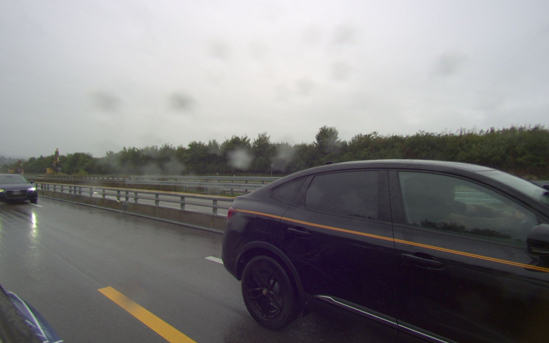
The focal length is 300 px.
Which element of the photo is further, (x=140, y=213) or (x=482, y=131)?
(x=482, y=131)

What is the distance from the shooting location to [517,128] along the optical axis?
117ft

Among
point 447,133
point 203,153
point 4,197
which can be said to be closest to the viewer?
point 4,197

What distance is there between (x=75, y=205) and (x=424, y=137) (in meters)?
36.3

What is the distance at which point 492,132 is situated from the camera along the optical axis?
1344 inches

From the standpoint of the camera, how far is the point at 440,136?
36851mm

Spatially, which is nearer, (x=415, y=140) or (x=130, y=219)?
(x=130, y=219)

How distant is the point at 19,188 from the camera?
584 inches

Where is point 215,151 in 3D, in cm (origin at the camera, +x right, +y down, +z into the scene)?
(-1228, -405, 6151)

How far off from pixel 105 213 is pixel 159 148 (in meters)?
64.9

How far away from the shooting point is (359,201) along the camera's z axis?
3.18 m

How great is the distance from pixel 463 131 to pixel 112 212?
41989mm

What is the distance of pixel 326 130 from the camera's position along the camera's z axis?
4603 centimetres

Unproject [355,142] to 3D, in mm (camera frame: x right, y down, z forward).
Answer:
(11345, -3973, 42087)

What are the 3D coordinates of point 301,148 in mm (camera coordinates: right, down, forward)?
(4338, -3646, 48301)

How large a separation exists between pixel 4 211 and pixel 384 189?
732 inches

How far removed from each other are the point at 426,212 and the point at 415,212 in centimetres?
23

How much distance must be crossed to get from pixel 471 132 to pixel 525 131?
8330mm

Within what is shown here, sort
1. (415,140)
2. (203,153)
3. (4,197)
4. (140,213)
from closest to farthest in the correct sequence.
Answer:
1. (140,213)
2. (4,197)
3. (415,140)
4. (203,153)

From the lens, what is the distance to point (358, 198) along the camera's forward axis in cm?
322

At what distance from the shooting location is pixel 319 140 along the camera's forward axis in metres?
45.8

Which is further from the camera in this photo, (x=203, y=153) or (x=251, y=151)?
(x=203, y=153)

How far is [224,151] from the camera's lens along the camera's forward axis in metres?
57.9
